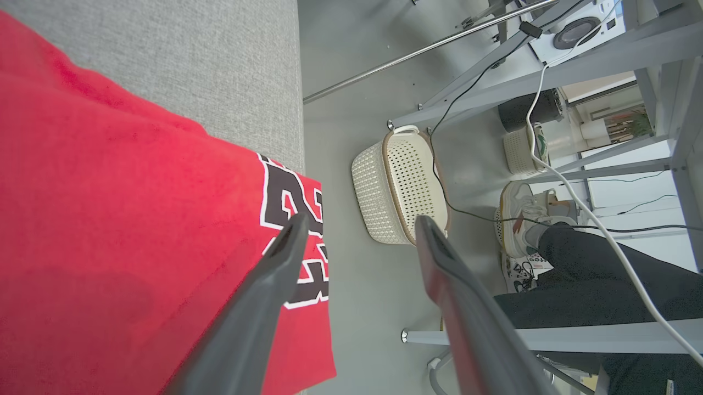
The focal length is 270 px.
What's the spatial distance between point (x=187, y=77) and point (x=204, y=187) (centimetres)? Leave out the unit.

7.1

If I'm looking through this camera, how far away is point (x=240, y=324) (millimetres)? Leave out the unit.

64

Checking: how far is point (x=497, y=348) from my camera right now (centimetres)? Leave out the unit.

6.0

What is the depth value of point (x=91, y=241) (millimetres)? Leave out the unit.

111

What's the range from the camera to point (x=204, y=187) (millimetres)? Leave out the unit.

146

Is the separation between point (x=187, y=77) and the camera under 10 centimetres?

Nope

